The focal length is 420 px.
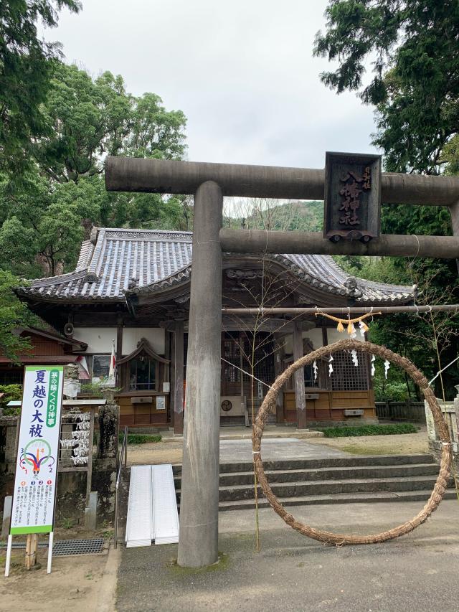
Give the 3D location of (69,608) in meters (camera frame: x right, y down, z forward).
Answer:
(-1.46, 2.77, 3.79)

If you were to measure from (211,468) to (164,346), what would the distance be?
913 centimetres

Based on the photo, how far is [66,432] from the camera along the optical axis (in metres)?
6.41

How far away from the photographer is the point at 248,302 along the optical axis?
13.4 meters

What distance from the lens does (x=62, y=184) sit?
23.1 metres

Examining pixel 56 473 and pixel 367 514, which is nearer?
pixel 56 473

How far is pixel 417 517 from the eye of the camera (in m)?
4.92

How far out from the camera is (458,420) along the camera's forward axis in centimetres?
831

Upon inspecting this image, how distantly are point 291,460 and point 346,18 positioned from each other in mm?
10839

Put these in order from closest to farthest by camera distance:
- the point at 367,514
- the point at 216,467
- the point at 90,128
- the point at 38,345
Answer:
the point at 216,467, the point at 367,514, the point at 38,345, the point at 90,128

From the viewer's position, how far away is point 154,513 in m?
5.88

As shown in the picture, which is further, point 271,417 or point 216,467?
point 271,417

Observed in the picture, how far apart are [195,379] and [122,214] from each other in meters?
23.2

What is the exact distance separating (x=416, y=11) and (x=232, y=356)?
428 inches

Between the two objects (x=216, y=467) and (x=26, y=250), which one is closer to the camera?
(x=216, y=467)

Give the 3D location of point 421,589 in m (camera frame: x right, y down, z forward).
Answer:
(1.81, 2.67, 3.91)

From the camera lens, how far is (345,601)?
3734mm

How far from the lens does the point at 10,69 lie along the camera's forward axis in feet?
23.1

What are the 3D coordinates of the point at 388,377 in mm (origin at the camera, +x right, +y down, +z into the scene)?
(8749, 3910, 22859)

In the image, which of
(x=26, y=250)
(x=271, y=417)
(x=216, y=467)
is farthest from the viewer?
(x=26, y=250)

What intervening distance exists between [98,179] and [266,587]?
80.9ft

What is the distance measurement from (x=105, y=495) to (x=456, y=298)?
13538 mm

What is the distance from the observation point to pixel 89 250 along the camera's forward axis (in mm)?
17438
